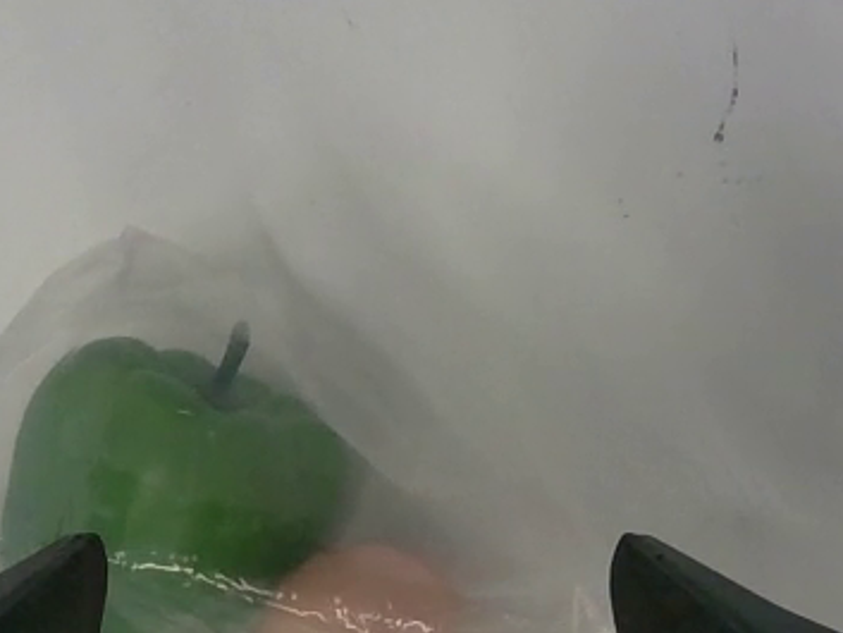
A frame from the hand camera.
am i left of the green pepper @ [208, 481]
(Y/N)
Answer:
N.
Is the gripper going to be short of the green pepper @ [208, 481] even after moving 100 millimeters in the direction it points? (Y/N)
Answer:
N.
